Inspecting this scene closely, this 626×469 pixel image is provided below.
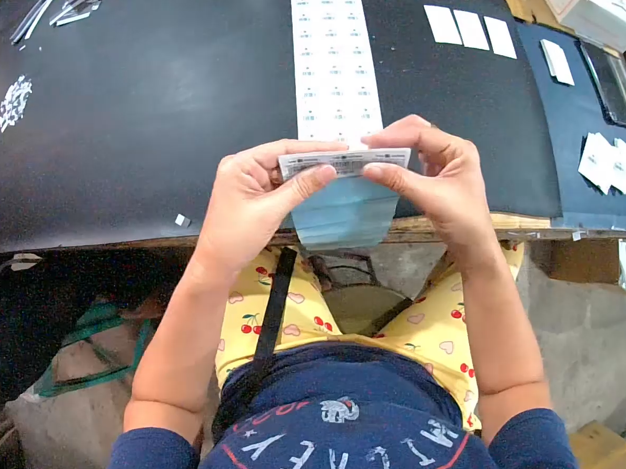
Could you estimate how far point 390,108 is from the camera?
1.156ft

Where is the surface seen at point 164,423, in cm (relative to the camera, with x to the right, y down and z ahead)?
(-14.9, 18.9, 26.0)

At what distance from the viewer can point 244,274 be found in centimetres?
45.8

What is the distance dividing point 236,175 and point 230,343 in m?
0.28

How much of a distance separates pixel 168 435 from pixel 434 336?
35.3cm

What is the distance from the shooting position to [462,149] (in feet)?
0.73

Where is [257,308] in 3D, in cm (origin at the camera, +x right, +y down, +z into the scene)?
(-7.5, 10.1, 42.8)

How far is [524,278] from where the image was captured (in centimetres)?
110.1

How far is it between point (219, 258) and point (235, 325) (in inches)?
9.30

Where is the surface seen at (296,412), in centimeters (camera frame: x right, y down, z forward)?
(-1.4, 16.6, 26.8)

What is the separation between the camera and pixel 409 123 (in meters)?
0.24

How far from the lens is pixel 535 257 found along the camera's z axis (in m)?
1.07

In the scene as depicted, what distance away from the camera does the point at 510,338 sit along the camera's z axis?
0.835 feet

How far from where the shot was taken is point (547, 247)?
41.50 inches

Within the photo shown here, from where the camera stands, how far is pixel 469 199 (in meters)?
0.22

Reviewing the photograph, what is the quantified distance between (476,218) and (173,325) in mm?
260

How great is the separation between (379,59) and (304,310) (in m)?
0.35
